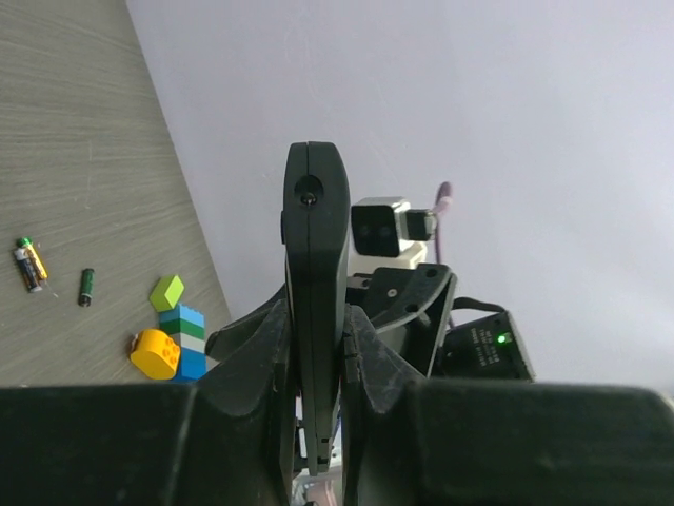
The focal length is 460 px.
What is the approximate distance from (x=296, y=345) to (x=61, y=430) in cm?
7.6

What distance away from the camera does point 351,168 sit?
79.5 centimetres

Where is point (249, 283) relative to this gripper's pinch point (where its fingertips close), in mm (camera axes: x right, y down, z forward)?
(-158, 38, 701)

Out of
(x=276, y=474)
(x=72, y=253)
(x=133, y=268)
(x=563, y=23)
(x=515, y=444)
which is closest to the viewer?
(x=515, y=444)

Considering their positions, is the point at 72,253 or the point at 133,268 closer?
the point at 72,253

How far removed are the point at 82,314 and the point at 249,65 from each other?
1.641ft

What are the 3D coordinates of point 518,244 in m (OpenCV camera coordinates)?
(0.316, -0.015, 0.801)

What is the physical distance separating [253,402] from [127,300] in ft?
1.793

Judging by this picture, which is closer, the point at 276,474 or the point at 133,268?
the point at 276,474

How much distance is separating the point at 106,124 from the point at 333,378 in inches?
24.39

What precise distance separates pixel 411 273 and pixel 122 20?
69.1 centimetres

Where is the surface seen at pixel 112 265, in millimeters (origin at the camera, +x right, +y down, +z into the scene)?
(-273, 15, 543)

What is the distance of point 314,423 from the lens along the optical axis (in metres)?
0.123

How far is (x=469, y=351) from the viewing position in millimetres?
338

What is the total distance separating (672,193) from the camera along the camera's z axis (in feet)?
2.500

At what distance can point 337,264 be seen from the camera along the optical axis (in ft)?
0.292

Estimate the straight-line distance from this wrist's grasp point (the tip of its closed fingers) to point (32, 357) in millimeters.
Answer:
375

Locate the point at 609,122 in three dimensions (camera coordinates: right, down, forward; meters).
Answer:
(0.442, -0.211, 0.747)

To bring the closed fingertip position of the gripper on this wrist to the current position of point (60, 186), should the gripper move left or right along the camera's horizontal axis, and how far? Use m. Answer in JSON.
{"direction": "left", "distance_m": 0.297}

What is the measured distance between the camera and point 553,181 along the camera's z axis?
2.540 feet

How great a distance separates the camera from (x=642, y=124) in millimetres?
744

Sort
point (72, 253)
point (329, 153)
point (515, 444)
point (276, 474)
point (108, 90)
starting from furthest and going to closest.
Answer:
1. point (108, 90)
2. point (72, 253)
3. point (329, 153)
4. point (276, 474)
5. point (515, 444)

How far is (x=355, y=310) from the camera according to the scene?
130 millimetres

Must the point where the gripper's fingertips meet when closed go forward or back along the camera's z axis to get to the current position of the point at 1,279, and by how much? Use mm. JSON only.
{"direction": "forward", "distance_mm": 240}

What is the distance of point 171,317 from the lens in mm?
606

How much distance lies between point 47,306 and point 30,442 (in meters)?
0.479

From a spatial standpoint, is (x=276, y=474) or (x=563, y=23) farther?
(x=563, y=23)
